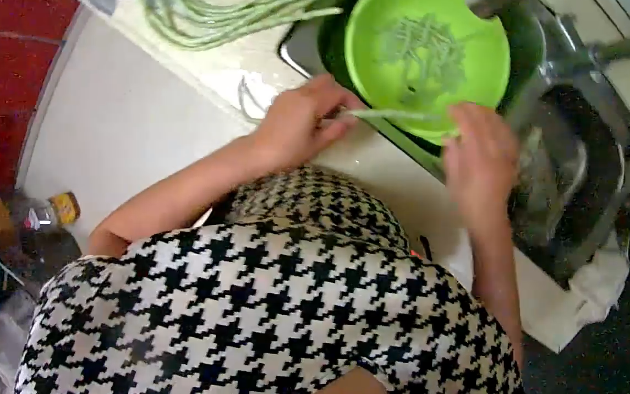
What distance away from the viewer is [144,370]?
15.7 centimetres

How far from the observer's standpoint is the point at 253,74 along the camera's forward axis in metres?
0.48

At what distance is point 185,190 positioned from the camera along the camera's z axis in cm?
32.3

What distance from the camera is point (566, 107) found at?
0.47m

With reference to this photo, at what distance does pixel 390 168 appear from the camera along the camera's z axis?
50.1 cm

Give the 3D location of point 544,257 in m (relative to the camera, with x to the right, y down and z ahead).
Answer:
(0.420, 0.124, 0.512)

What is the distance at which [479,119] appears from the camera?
31.8 cm

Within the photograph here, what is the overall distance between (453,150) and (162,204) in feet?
1.01

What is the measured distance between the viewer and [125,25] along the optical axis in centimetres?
47.3

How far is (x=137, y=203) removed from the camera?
0.33 meters

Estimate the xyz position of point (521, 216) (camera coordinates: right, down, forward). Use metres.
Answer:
(0.351, 0.042, 0.498)

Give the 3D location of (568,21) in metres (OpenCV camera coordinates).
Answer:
(0.413, -0.265, 0.371)

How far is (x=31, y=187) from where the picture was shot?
1.39 m
